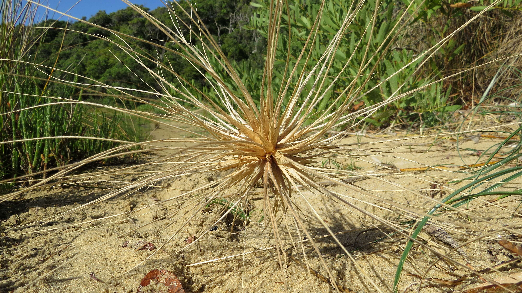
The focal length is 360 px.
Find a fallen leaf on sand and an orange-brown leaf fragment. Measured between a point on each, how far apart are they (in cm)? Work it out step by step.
Fallen leaf on sand: pixel (140, 245), depth ≈ 18.9 cm
Orange-brown leaf fragment: pixel (163, 280), depth ≈ 16.3 cm
Difference in the image plane ≈ 2.1 cm
Depth difference = 18.9 - 16.3 = 2.6 cm
Total distance = √(difference in the image plane² + depth difference²) = √(2.1² + 2.6²) = 3.3 cm
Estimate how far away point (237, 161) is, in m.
0.177
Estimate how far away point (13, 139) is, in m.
0.249
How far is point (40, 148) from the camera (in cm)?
25.6
